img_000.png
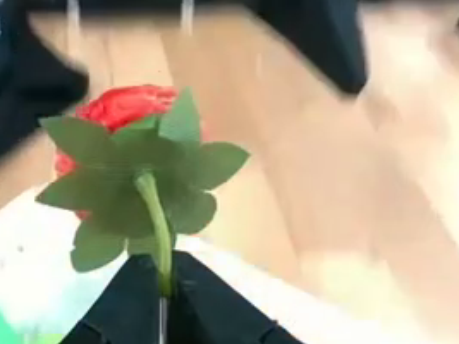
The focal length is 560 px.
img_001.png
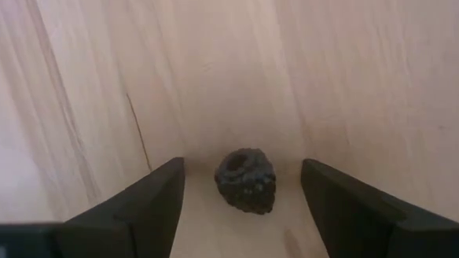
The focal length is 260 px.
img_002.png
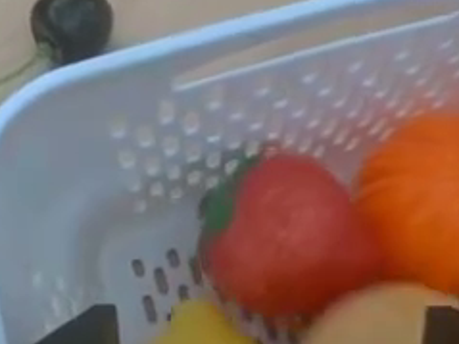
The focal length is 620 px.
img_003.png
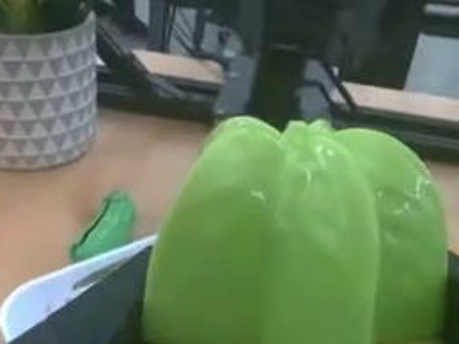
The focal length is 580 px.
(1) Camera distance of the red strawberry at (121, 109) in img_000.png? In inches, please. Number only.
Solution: 4.1
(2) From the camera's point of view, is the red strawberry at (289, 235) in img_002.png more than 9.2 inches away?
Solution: No.
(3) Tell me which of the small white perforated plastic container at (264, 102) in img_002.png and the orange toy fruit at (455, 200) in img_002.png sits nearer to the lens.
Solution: small white perforated plastic container
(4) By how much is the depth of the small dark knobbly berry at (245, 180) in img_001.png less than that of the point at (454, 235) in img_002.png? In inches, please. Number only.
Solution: 2.8
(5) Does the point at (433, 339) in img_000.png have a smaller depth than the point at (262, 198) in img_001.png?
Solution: No.
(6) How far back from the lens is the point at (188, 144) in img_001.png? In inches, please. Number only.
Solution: 4.1
